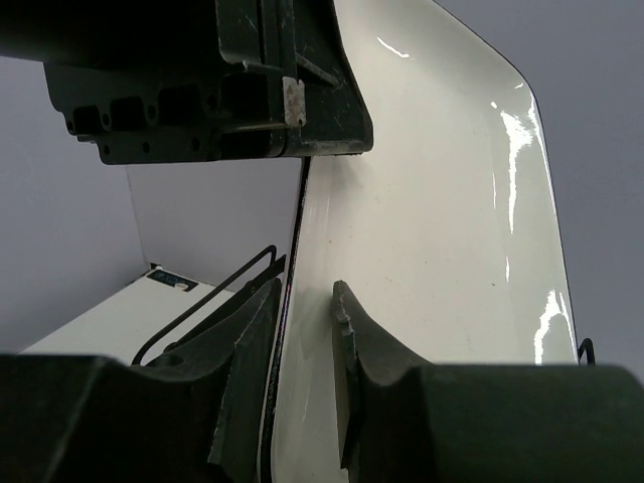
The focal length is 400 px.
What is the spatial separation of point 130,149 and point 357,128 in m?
0.076

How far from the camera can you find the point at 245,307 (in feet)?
0.374

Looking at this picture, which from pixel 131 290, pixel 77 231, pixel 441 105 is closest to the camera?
pixel 441 105

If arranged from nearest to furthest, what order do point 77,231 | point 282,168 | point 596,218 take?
point 596,218, point 282,168, point 77,231

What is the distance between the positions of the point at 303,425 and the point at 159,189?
0.722m

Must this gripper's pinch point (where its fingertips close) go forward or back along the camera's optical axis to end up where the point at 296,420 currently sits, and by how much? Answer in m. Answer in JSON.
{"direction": "back", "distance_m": 0.029}

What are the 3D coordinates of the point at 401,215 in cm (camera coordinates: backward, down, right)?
(-19.1, -1.5, 3.8)

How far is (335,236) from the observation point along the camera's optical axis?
0.532 feet

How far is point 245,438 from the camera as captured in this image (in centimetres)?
7.6

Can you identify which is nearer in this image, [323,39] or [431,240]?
[323,39]

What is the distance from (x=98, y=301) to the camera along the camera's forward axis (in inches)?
30.42

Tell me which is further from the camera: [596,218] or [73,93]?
[596,218]

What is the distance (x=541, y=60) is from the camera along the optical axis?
17.12 inches

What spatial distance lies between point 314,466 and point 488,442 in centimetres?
10.5

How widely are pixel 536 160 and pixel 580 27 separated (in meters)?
0.289

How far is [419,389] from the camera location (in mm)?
32

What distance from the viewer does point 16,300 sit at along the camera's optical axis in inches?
24.75

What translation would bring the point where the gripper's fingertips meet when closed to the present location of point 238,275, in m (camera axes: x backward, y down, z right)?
(-0.597, 0.036, -0.152)

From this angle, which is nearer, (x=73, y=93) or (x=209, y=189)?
(x=73, y=93)

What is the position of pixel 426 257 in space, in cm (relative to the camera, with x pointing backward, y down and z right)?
(-19.0, 0.5, 5.0)

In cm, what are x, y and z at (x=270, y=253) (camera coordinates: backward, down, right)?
(-71.6, 1.0, -9.5)

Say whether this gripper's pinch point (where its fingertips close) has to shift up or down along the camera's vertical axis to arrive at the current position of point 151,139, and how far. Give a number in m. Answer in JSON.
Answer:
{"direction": "up", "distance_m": 0.043}

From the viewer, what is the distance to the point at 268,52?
80 mm

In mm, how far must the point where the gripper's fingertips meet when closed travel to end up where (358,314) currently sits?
44

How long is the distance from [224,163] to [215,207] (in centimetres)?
9.1

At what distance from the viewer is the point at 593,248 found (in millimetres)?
492

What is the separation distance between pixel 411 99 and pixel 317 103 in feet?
0.388
